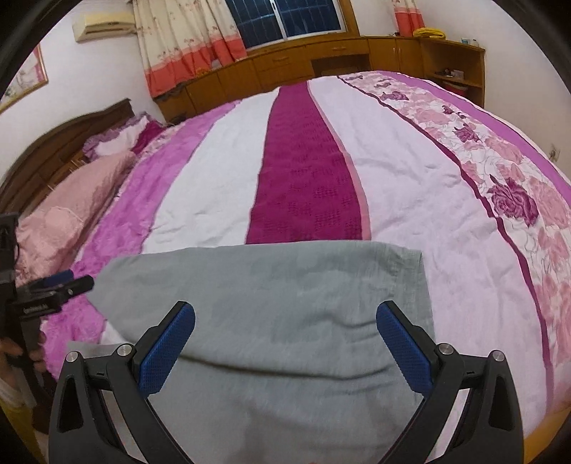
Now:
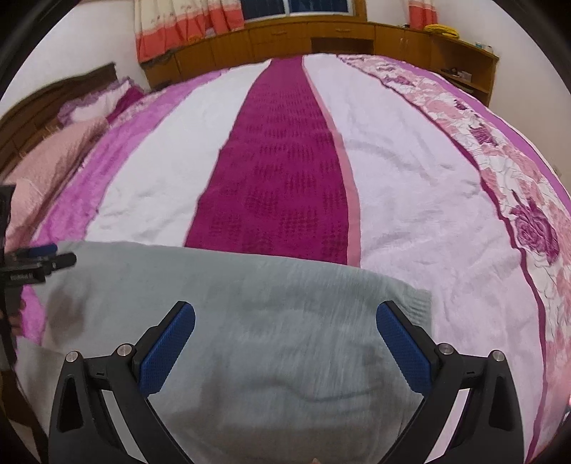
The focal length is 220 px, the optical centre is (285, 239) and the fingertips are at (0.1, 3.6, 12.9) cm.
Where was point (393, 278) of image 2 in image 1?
[394, 244]
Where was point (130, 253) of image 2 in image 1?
[197, 256]
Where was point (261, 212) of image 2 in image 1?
[300, 215]
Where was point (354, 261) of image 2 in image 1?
[367, 238]
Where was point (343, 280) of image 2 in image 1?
[361, 248]
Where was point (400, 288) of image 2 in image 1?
[399, 250]
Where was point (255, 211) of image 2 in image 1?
[296, 215]
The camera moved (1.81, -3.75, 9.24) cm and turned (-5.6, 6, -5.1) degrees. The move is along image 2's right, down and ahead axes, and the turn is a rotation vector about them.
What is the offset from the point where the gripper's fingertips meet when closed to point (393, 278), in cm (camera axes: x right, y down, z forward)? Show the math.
Match in image 1: (394, 244)
Lens distortion: large, but it has little effect on this depth
Without the rotation = (394, 244) rotated by (5.6, -6, 5.1) degrees = (367, 231)
Disparity in y = 231 − 278 = -47 px
Pixels from centre = 231 − 239 = -8 px
Depth = (focal length × move down − pixels from centre × move ahead) / disparity = (220 × (-3.75) − (-8) × 9.24) / (-47) = (-825 − (-73.92)) / (-47) = -751.08 / (-47) = 16.0 cm
Right of the camera ≈ 8.8 cm
Down from the camera ≈ 3.2 cm
From the fingertips = (right, down, depth) − fingertips = (8.8, 3.2, 16.0) − (0.1, 3.6, 12.9) = (8.7, -0.4, 3.1) cm
If I closed now, would that point be between the fingertips? no
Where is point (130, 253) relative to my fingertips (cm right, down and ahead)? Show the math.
Match in image 1: (197, 256)
Lens distortion: too large to triangulate
Depth by eye ≈ 22.5 cm
Right of the camera ≈ -19.4 cm
Down from the camera ≈ 1.8 cm
From the fingertips = (right, down, depth) − fingertips = (-19.4, 1.8, 22.5) − (0.1, 3.6, 12.9) = (-19.5, -1.8, 9.6) cm
If I closed now, would that point be between the fingertips? no
